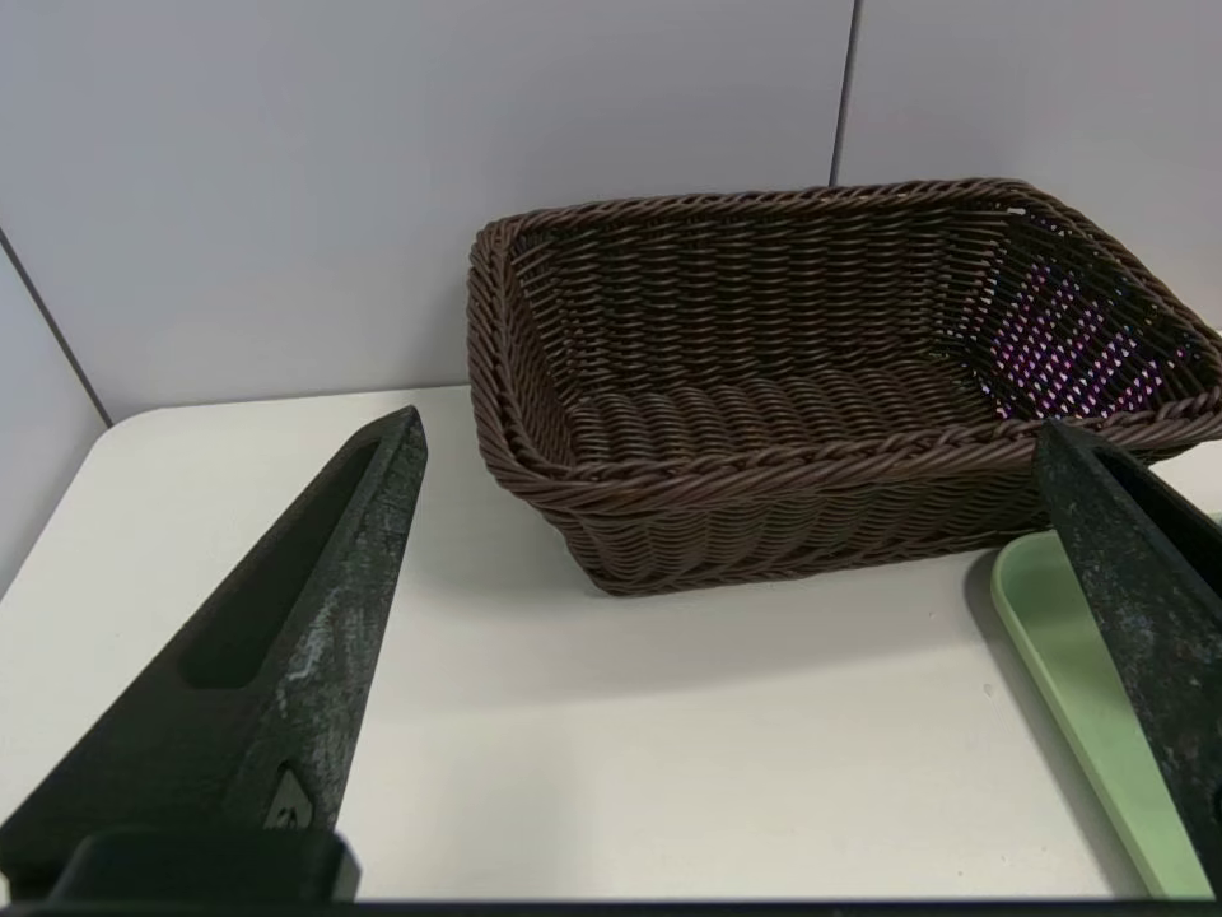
Q1. Give me the range from the camera to the dark brown basket. I need it in millimeters.
A1. around 458 mm

Q2. Longest side of the dark brown basket — how long, in millimeters?
A2. around 295 mm

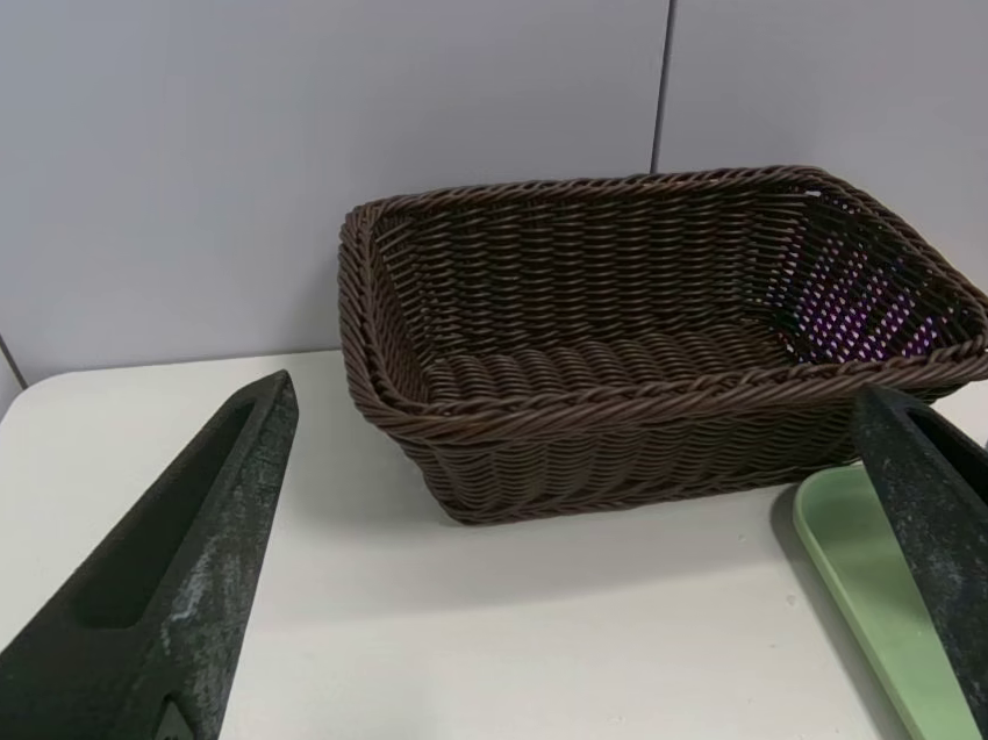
Q3. Give me the range from the camera to the brown basket at (615, 335). I need it in millimeters.
A3. around 480 mm

Q4. Longest side of the brown basket at (615, 335) — how long, in millimeters?
A4. around 294 mm

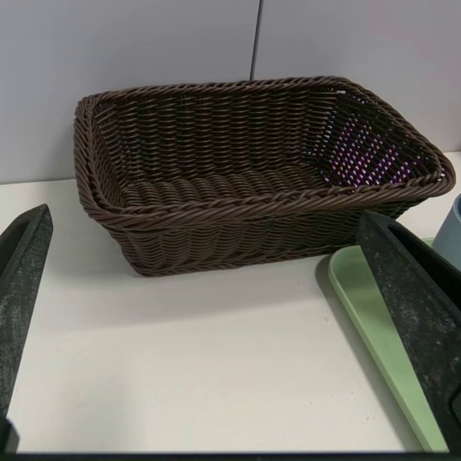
Q5. Give me the range from the camera to the dark brown basket. I need it in millimeters.
A5. around 473 mm

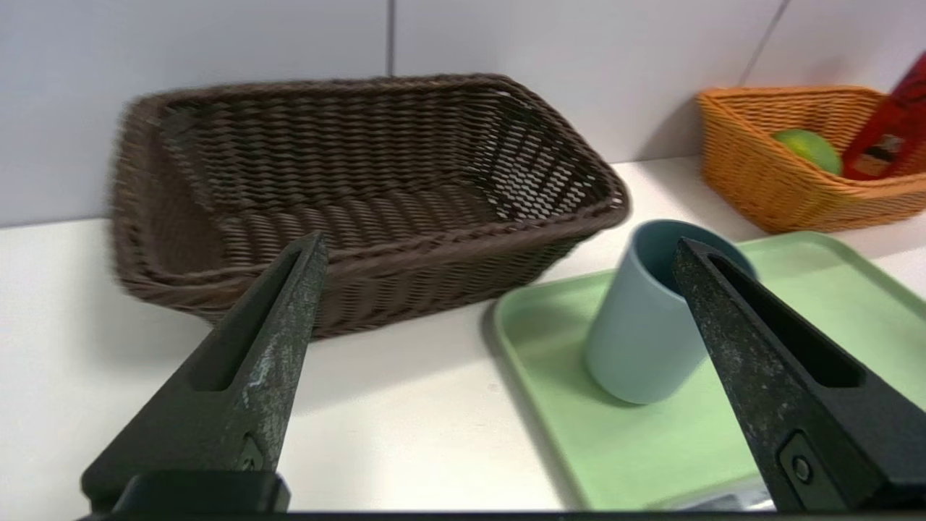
Q6. Give me the range from the camera to the brown basket at (451, 185). I need it in millimeters.
A6. around 440 mm

